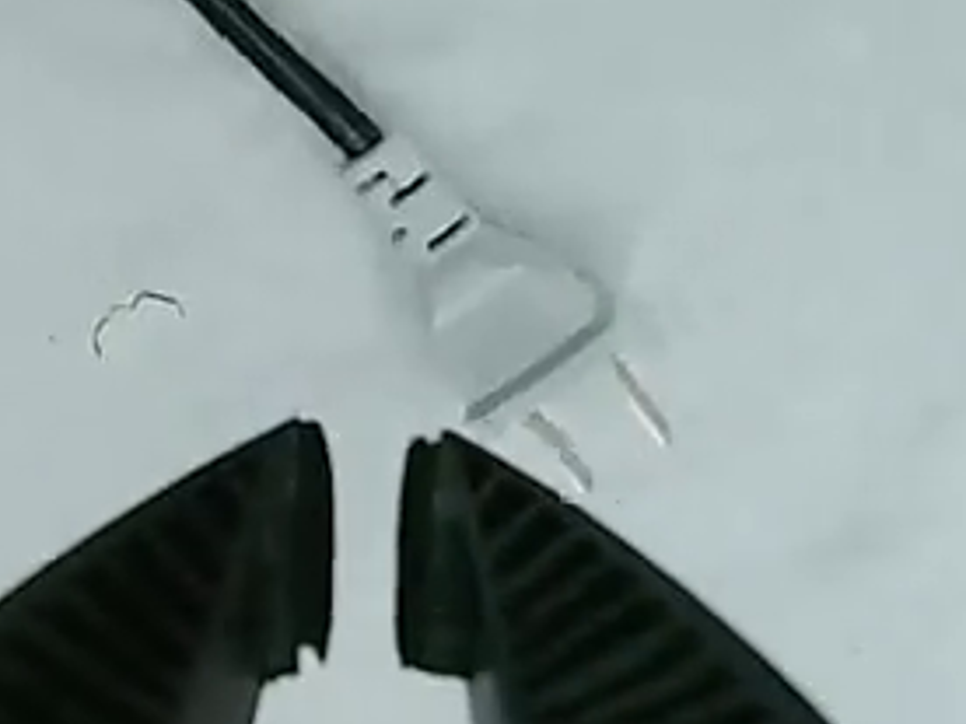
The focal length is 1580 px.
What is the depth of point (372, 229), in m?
0.199
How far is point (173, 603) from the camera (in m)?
0.110
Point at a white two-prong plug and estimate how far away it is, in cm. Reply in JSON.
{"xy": [519, 316], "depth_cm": 20.6}
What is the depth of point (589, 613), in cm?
10.7
